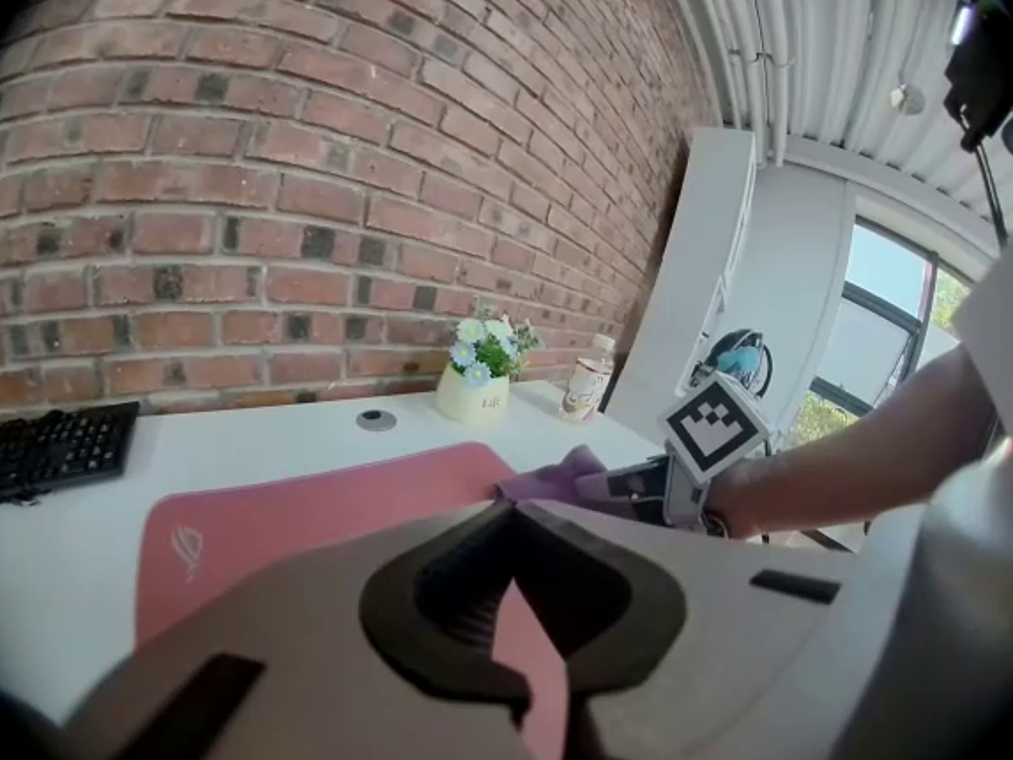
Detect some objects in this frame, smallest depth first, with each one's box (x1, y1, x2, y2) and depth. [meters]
flower pot: [437, 364, 509, 426]; 0.424 m
plastic bottle: [560, 334, 615, 422]; 0.495 m
white cabinet: [606, 127, 755, 444]; 0.933 m

